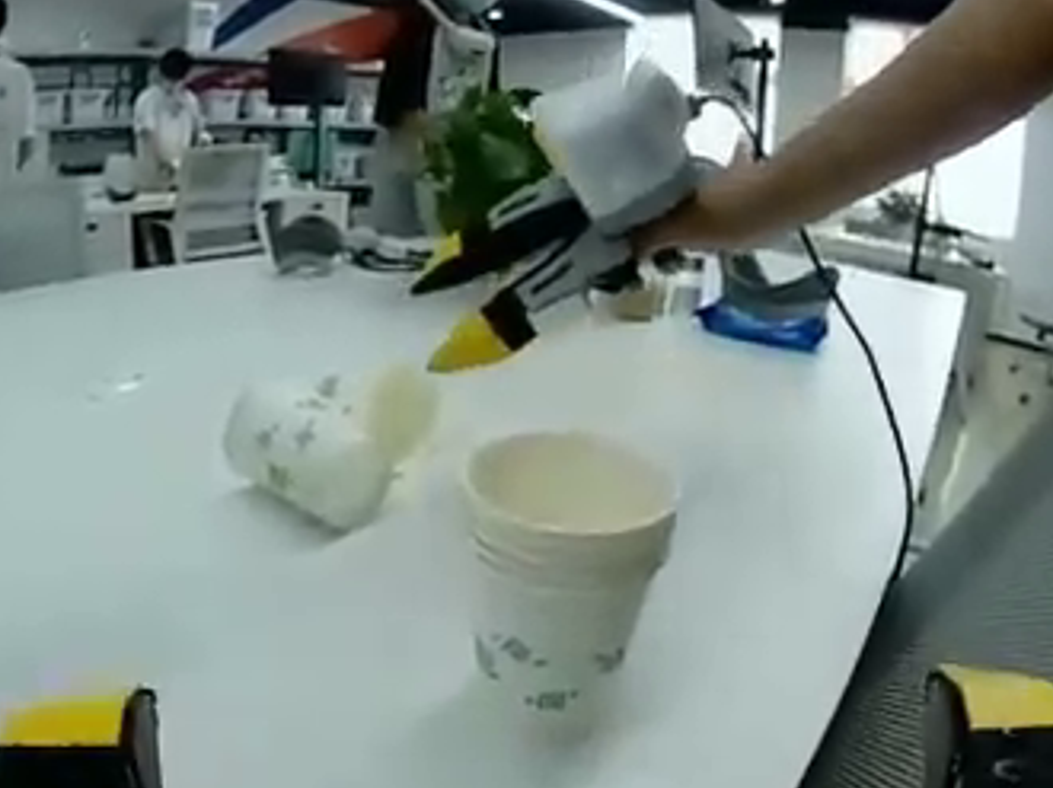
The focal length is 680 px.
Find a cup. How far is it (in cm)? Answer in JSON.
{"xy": [547, 566], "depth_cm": 19.0}
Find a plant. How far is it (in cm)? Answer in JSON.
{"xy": [483, 154], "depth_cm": 82.9}
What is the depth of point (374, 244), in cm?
127.7
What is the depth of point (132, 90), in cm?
423.3
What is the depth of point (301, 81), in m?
3.83
